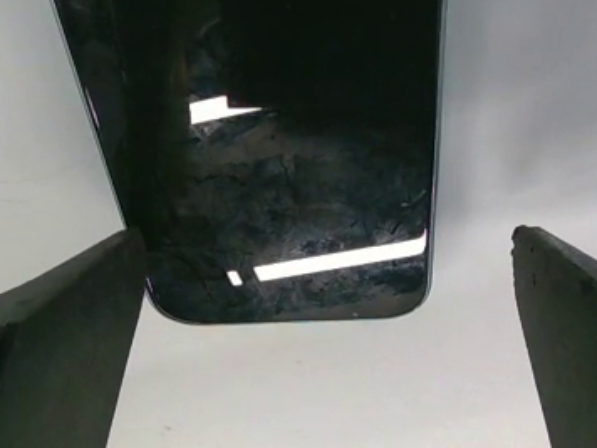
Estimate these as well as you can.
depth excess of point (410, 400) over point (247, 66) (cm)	8.9
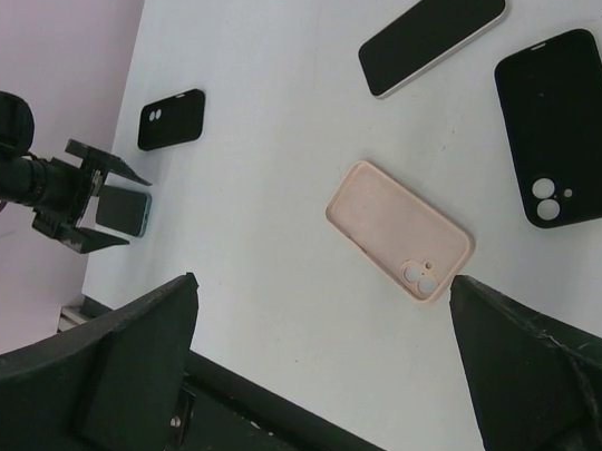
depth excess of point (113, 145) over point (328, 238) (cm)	33.3
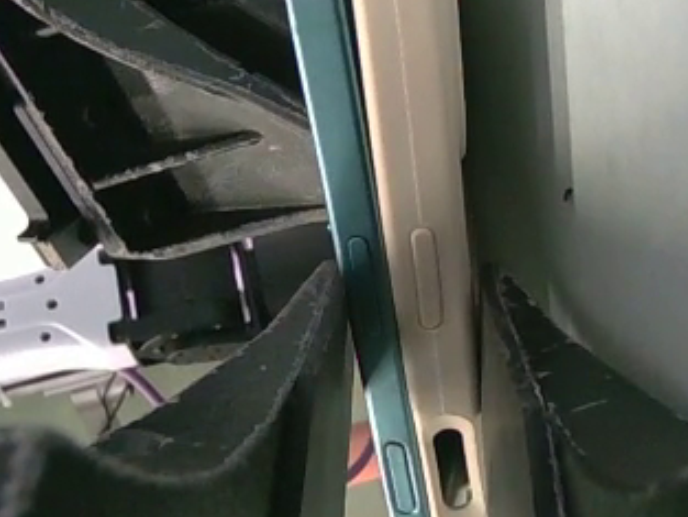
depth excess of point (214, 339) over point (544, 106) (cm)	39.1
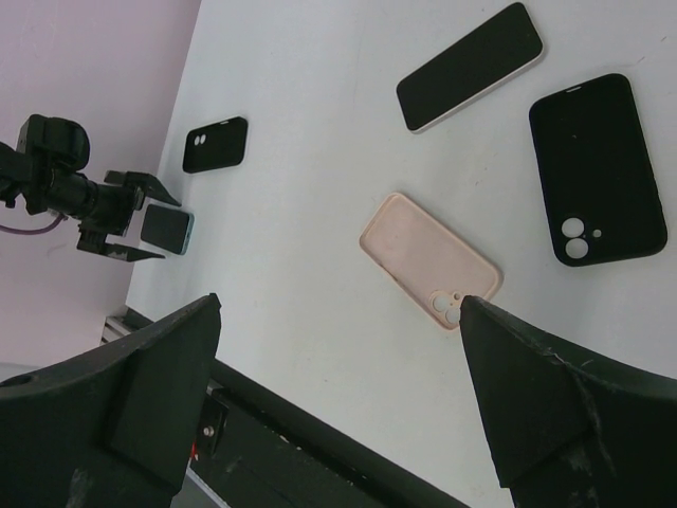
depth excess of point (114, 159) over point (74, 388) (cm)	69.2
